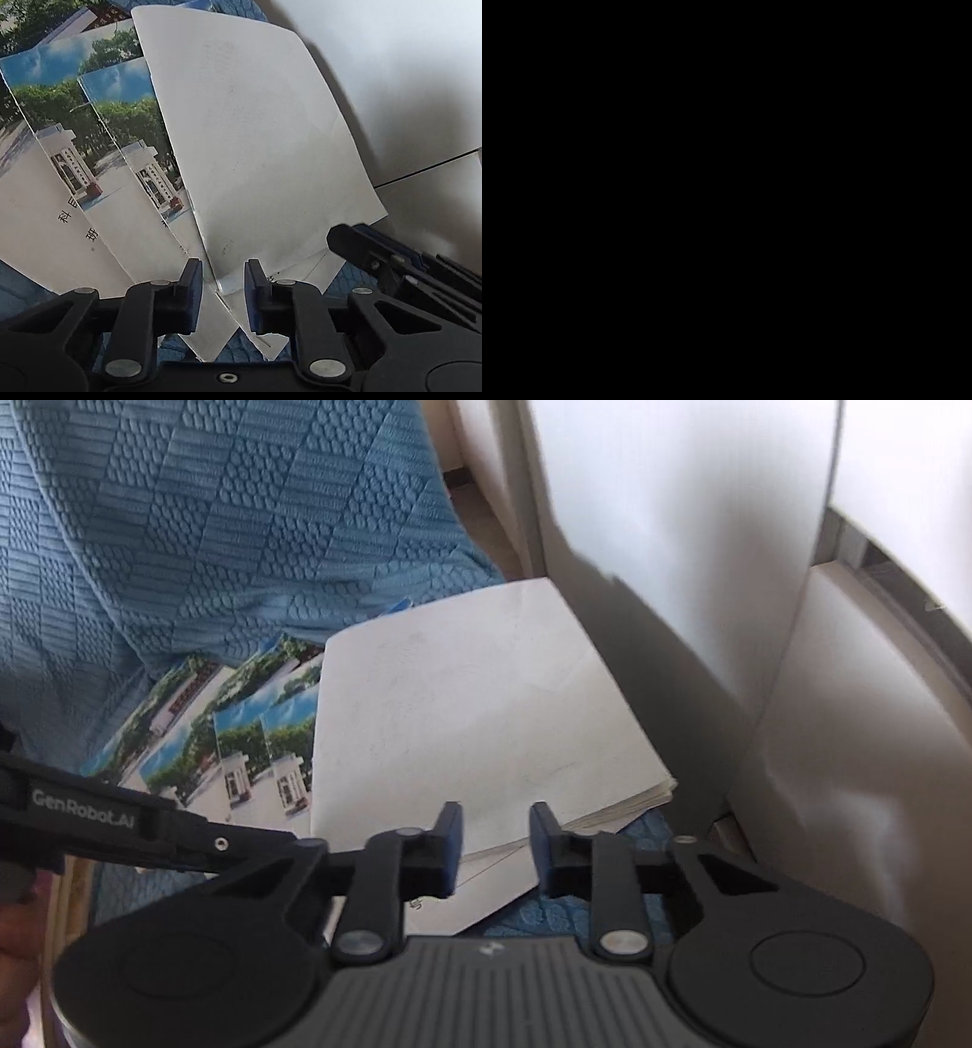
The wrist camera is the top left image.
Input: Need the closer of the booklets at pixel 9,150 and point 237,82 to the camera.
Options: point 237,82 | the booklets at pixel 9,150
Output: the booklets at pixel 9,150
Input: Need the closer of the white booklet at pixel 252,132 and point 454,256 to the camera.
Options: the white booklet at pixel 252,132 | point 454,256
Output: the white booklet at pixel 252,132
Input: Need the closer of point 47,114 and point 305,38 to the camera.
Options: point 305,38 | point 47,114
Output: point 47,114
